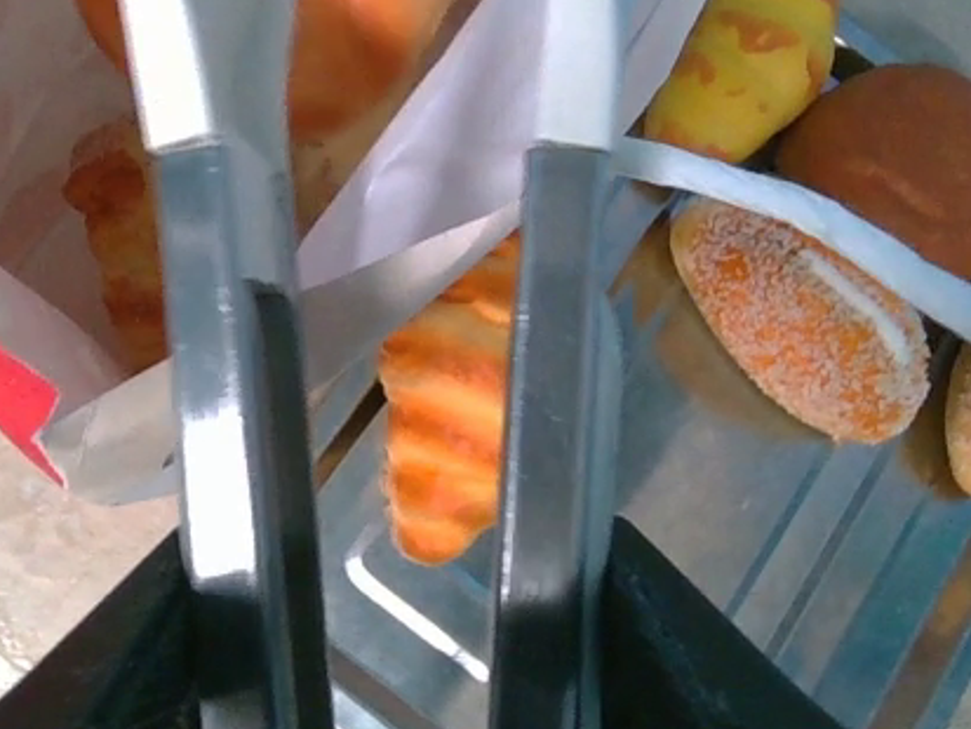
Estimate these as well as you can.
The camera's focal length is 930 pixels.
After going 40 cm forward, am I still short of the tray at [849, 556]? True or false?
Answer: false
From the tips of the fingers, how far forward along the approach axis is the round bun at [908, 144]? Use a full sentence.
Answer: The approach-axis offset between the TCP and the round bun at [908, 144] is 25.6 cm.
From the jaws, how far left or right is the tray? Use a full sentence.
Answer: The left/right gap between the gripper fingers and the tray measures 17.7 cm right.
sideways offset the round bun at [908, 144] vs gripper
Use a full sentence.
Answer: Measured sideways from the fingers, the position of the round bun at [908, 144] is 19.1 cm right.
